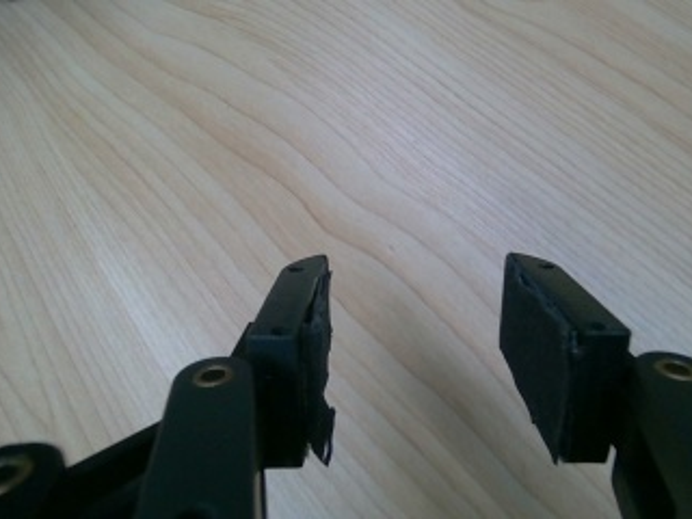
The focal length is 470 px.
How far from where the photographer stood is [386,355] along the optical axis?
0.144m

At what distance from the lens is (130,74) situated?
0.204 metres

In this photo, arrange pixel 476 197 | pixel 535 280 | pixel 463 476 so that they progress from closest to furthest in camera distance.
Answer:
pixel 535 280 < pixel 463 476 < pixel 476 197

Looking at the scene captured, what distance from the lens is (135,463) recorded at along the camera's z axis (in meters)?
0.065

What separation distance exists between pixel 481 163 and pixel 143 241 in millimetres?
123

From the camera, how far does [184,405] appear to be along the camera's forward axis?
6.3 centimetres

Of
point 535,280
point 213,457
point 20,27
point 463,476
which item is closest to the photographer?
point 213,457

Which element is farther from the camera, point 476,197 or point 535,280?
point 476,197

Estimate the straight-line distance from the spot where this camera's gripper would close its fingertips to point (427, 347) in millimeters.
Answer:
38

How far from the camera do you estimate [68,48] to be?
0.217 metres

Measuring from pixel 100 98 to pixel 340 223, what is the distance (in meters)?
0.121

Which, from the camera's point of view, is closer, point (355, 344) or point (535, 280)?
point (535, 280)

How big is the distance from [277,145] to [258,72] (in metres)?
0.038

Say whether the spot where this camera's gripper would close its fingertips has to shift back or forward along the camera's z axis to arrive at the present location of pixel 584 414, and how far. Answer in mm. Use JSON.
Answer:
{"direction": "back", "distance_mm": 42}

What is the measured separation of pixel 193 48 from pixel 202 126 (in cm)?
4.2

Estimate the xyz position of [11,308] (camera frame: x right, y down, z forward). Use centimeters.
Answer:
(-11.7, 1.7, 17.2)

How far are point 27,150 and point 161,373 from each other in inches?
4.55

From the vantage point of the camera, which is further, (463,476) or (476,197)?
(476,197)

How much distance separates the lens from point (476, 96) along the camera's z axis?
17.1 cm

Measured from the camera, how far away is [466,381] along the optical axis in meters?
0.137

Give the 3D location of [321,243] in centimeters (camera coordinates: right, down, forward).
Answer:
(-0.8, -0.6, 16.1)

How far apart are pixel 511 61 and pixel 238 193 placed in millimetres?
114

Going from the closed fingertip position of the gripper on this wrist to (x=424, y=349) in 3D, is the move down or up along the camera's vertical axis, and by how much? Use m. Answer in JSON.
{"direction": "down", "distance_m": 0.021}

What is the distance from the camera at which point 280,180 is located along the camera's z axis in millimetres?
173

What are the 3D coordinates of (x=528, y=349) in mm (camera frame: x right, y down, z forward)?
(33, 16, 83)

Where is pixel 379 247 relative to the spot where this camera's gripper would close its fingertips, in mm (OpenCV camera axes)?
(-5, -10, 45)

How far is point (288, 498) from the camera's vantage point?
134 mm
